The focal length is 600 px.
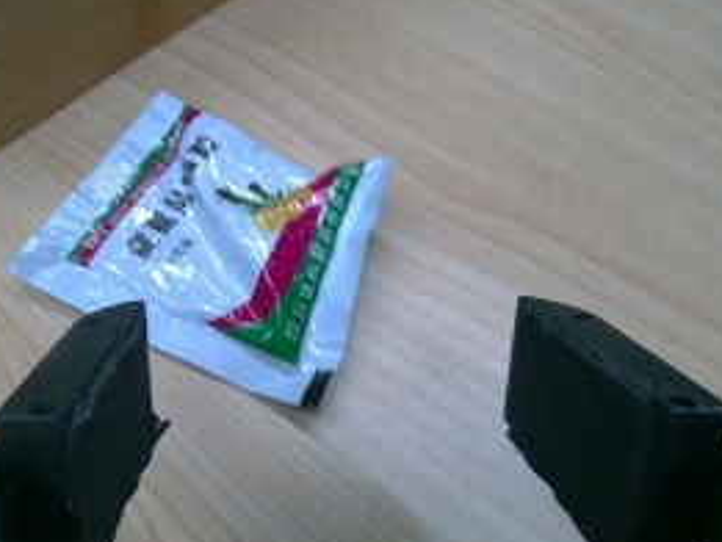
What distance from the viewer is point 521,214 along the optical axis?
18.0 centimetres

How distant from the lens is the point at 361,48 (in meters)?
0.21

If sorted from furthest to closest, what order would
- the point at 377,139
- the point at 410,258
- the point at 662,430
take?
the point at 377,139 → the point at 410,258 → the point at 662,430

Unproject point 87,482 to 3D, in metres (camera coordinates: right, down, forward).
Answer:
(-0.030, 0.024, 0.063)

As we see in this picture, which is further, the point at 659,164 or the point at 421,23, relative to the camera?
the point at 421,23

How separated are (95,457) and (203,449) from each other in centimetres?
6.3

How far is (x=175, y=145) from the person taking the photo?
0.539ft

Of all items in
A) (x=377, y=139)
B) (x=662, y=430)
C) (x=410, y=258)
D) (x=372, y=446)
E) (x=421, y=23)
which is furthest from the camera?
(x=421, y=23)

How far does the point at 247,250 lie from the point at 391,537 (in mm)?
72

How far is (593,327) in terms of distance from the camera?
3.50 inches

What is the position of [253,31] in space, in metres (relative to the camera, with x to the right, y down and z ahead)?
(-0.038, -0.083, 0.208)

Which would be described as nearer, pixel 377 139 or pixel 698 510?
pixel 698 510

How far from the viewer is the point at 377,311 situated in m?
0.15

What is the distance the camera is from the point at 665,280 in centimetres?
17.5

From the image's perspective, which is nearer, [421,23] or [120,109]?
[120,109]

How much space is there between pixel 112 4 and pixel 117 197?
0.06m

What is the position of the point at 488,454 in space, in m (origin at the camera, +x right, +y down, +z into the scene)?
(0.028, 0.041, 0.137)

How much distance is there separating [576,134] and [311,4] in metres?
0.10

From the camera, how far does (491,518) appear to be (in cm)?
12.9

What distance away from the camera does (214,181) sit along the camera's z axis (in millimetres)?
155

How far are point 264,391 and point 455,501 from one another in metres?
0.05

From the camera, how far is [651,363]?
0.08 m

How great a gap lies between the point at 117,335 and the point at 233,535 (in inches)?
2.38
